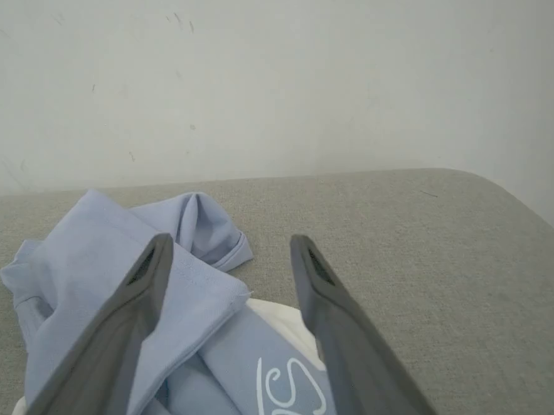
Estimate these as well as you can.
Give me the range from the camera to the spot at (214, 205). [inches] That's 10.6 inches.
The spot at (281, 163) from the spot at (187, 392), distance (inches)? Somewhere around 17.9 inches.
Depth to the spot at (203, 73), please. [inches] I'd estimate 18.7 inches.
